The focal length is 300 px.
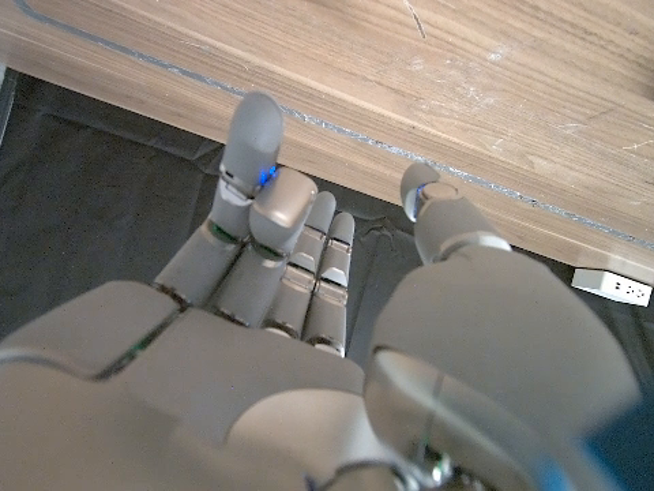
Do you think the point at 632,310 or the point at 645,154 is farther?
the point at 632,310

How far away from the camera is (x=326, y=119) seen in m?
0.378

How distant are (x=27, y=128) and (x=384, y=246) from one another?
732 millimetres

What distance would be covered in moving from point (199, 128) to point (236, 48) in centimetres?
30.4

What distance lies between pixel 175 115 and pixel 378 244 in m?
0.456

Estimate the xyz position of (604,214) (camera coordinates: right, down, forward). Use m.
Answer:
(0.365, -0.037, 0.433)

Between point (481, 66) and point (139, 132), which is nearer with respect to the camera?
point (481, 66)

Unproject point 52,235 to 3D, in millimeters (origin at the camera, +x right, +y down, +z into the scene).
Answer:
(-524, -18, 542)

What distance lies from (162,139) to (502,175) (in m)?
0.576

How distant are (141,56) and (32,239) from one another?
0.437m

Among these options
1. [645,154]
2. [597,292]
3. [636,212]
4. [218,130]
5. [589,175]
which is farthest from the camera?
[597,292]

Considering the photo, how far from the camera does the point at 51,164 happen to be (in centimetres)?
54.4

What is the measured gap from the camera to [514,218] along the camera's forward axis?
556 millimetres

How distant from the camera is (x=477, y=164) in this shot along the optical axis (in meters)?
0.388

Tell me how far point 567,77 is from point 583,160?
0.131 meters

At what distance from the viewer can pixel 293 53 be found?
27.2 cm

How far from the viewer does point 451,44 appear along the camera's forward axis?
0.219 m

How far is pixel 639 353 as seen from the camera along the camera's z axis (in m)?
0.795

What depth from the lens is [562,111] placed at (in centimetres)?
25.7

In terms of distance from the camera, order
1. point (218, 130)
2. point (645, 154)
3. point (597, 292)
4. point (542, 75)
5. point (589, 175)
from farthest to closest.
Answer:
1. point (597, 292)
2. point (218, 130)
3. point (589, 175)
4. point (645, 154)
5. point (542, 75)

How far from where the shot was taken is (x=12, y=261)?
1.742ft

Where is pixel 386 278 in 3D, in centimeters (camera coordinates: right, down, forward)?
(12.8, 6.9, 68.0)

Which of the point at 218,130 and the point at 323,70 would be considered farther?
the point at 218,130
